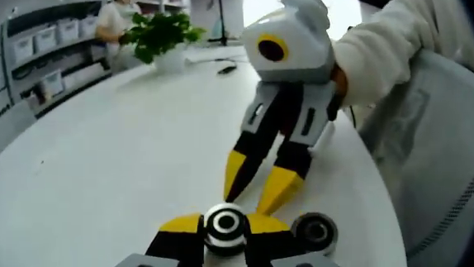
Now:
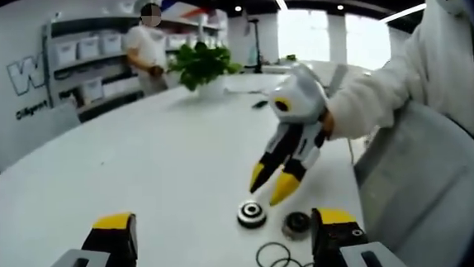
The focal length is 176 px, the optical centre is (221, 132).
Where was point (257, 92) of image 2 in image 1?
[223, 60]
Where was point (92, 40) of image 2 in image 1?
[49, 30]
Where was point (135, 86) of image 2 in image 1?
[97, 73]
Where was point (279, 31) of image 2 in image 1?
[244, 6]
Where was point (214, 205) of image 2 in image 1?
[168, 214]
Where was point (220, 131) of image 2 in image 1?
[179, 103]
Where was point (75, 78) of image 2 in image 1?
[34, 74]
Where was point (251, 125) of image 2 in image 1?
[217, 92]
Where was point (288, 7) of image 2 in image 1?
out of view
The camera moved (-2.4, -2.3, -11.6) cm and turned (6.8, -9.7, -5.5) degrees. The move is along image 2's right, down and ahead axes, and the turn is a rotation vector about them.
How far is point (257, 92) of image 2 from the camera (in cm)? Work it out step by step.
Same point in image 1: (223, 60)
Lens distortion: small
Corrected for the turn = (223, 60) rotated by (-6.8, 9.7, 5.5) degrees = (258, 84)
Disparity in y = 84 - 92 = -8 px, too small to triangulate
Estimated depth ~ 98.0 cm
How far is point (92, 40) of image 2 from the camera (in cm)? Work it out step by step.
Same point in image 1: (49, 30)
Lens distortion: too large to triangulate
Estimated depth ~ 143.5 cm
